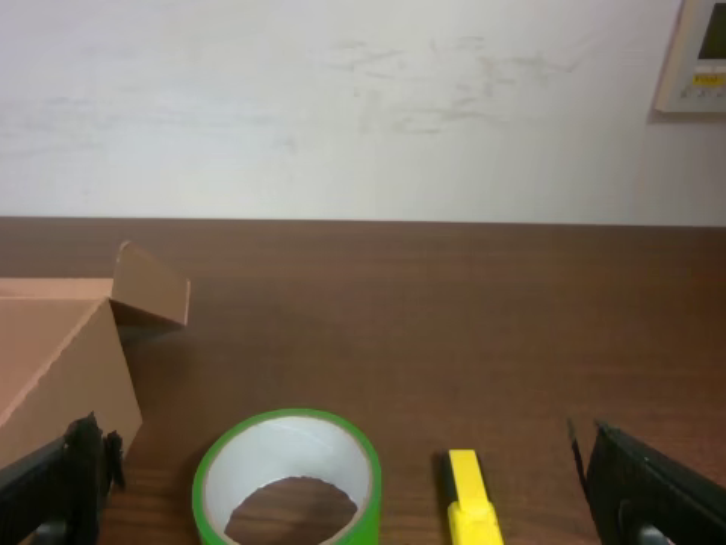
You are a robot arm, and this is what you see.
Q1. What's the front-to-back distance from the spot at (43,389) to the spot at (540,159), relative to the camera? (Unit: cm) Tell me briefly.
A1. The range offset of the spot at (540,159) beyond the spot at (43,389) is 37.8 centimeters.

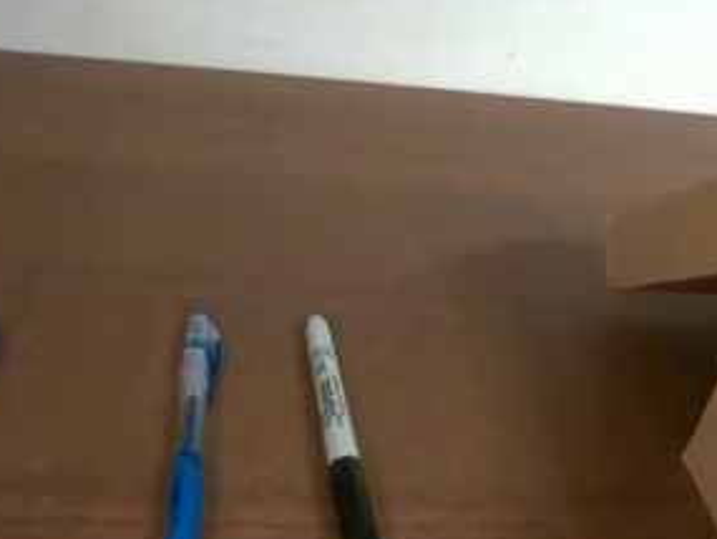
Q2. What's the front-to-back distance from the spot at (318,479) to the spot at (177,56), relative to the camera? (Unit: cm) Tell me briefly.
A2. The range offset of the spot at (177,56) beyond the spot at (318,479) is 29.5 centimeters.

